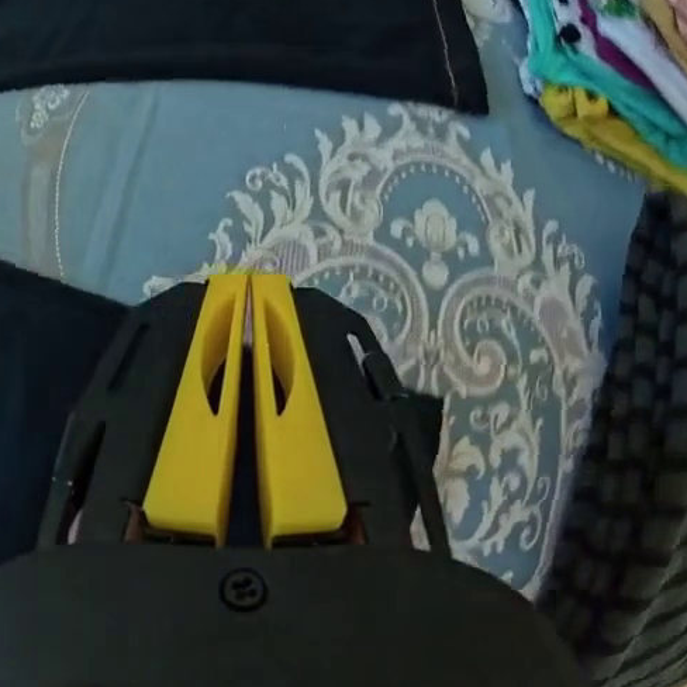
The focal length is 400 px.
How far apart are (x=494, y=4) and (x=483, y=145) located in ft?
0.77

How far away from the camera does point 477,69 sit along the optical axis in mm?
306

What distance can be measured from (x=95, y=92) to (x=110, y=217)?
0.435ft

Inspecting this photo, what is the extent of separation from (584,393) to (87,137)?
1.429ft

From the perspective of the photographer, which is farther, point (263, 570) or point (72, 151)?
point (72, 151)

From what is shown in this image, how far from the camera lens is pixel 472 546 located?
0.813ft

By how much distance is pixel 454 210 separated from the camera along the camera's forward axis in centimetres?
27.9

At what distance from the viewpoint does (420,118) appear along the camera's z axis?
0.942ft

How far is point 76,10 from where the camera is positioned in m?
0.24

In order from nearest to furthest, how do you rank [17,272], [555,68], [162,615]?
[162,615] → [17,272] → [555,68]

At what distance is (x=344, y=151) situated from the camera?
0.27 metres

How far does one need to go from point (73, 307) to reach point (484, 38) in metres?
0.45

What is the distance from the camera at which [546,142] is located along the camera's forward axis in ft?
1.02

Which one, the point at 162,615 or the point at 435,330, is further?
the point at 435,330

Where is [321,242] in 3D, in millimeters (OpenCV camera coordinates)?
(-13, -66, 257)

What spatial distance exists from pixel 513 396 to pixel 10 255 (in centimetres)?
37.5

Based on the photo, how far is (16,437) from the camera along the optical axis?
0.630 feet

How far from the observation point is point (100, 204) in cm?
23.0

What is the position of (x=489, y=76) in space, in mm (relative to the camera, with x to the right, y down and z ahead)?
(153, -240, 314)

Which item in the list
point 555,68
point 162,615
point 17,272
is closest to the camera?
point 162,615

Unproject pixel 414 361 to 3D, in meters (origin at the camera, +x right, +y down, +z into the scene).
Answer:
(0.046, 0.012, 0.258)

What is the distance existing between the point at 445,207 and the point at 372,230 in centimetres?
6.1

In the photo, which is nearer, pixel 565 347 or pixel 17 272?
pixel 17 272
